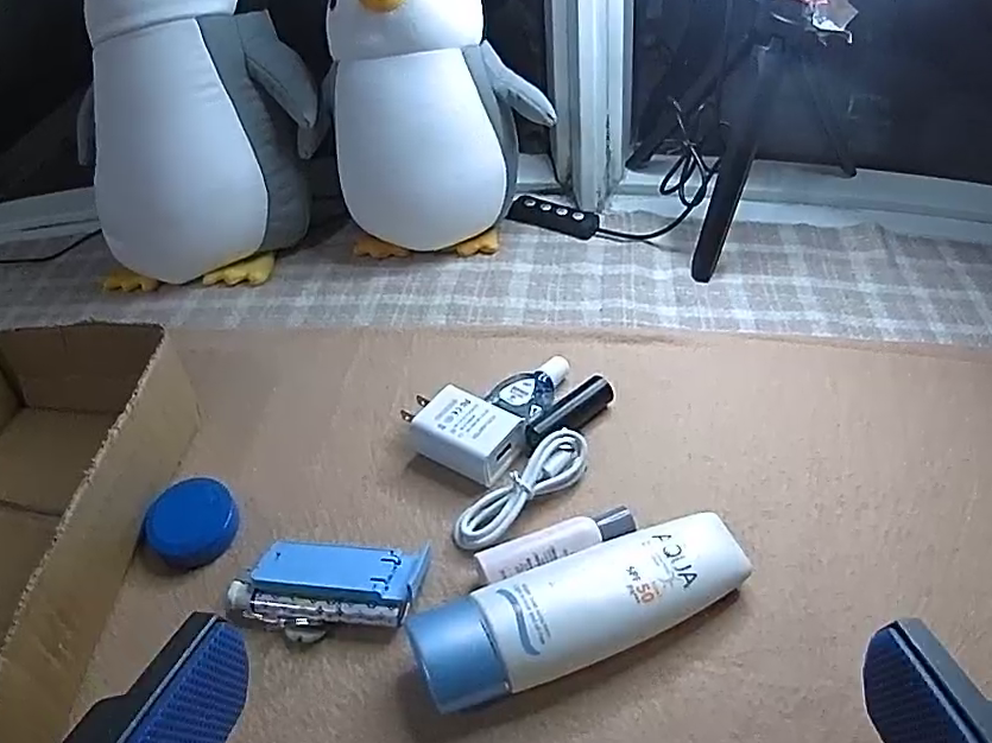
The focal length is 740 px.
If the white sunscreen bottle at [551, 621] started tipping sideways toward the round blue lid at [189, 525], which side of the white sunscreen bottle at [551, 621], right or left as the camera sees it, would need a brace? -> left
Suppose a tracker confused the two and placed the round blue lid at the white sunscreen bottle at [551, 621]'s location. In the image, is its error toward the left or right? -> right
